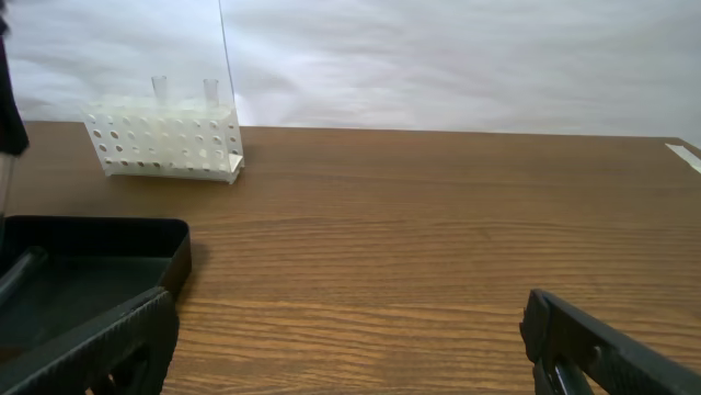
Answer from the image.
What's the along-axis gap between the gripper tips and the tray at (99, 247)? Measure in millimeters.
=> 202 mm
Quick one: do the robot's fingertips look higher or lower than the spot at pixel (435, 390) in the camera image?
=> Higher
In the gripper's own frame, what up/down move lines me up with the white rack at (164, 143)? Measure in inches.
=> 3.0 in down
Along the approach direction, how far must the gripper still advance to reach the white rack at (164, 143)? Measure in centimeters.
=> 35.2 cm
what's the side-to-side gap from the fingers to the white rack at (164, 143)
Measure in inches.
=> 9.4 in to the left
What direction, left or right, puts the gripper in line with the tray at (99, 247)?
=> Left
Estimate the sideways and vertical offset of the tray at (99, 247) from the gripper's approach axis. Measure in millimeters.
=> 243 mm to the left, 127 mm down
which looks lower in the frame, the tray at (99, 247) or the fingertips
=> The fingertips
